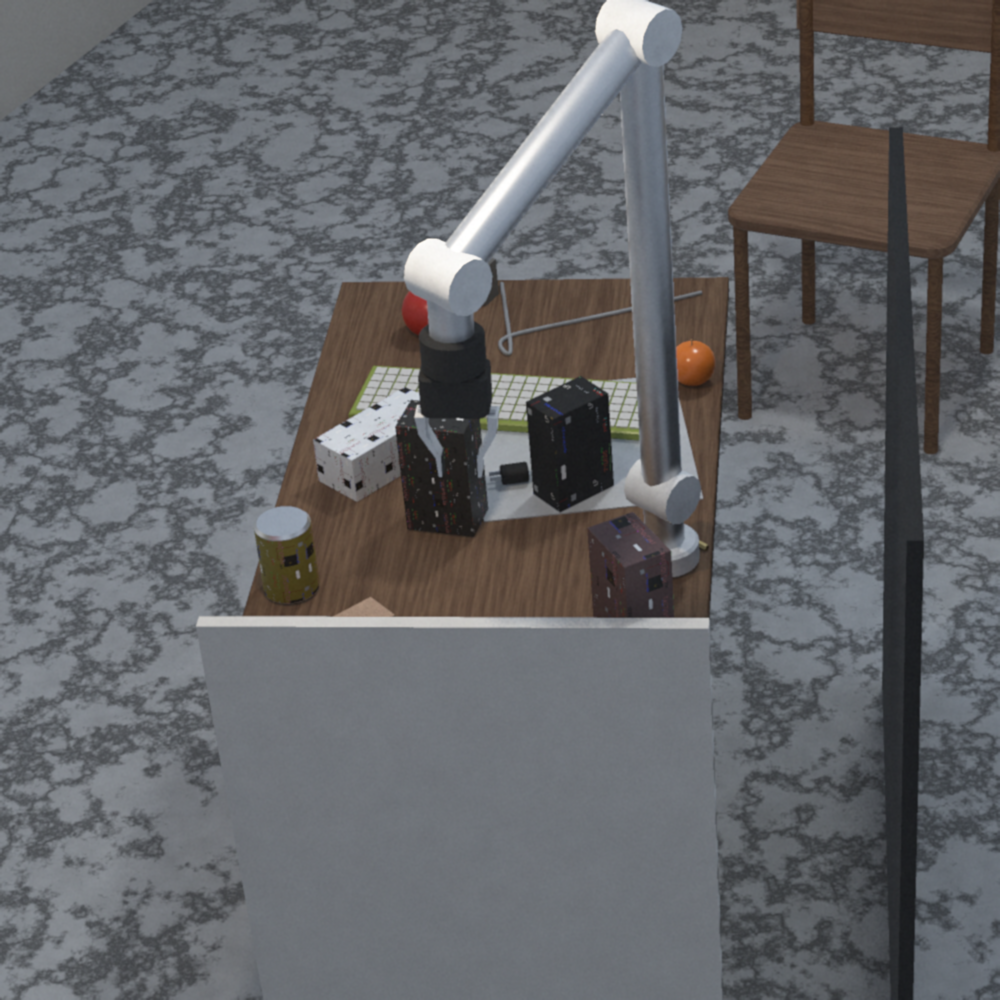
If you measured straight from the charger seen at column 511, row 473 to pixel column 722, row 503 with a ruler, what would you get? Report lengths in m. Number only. 1.41
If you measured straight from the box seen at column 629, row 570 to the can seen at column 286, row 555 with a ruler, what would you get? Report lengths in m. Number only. 0.48
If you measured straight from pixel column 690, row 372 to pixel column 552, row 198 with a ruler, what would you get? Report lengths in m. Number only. 2.29
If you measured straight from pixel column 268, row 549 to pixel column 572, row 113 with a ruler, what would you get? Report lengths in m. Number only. 0.75
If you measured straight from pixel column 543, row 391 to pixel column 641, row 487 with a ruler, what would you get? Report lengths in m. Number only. 0.45
